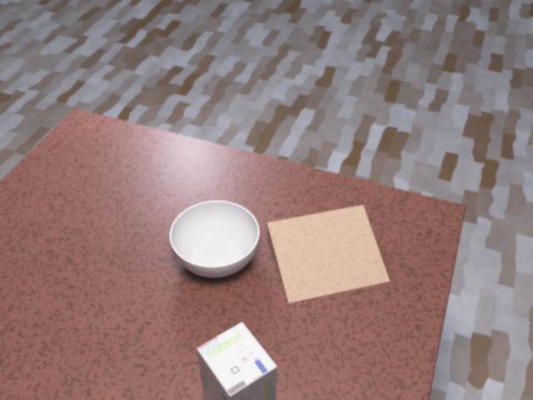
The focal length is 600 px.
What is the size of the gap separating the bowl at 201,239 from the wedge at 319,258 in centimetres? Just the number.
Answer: 1.6
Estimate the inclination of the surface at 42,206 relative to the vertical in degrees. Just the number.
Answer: 90
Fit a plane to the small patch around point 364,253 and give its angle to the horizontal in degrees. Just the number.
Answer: 18
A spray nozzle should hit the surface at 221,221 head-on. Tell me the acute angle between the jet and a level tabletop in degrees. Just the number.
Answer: 34
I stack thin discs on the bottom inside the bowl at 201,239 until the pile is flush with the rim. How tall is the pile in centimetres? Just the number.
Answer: 4.2
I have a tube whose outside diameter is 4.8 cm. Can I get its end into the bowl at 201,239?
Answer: yes
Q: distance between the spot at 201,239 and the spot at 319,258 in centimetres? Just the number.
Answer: 15.5
